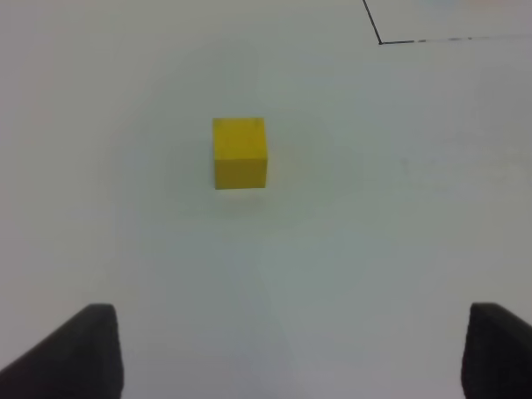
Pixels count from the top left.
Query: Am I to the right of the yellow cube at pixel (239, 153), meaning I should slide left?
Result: Yes
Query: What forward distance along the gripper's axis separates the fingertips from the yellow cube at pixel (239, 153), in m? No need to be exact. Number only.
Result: 0.26
